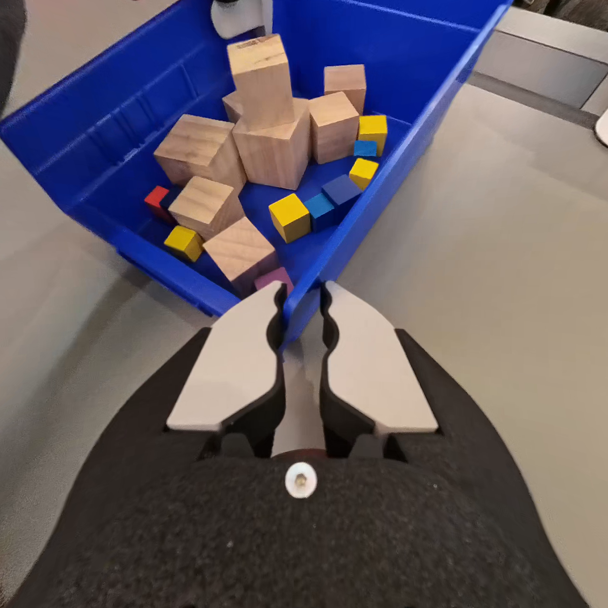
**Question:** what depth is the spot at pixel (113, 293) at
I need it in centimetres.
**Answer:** About 22.0cm.

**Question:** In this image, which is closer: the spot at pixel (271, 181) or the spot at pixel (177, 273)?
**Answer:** The spot at pixel (177, 273).

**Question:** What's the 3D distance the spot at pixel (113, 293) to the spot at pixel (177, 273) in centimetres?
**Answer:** About 10.1cm.

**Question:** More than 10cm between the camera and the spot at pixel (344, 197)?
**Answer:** Yes.

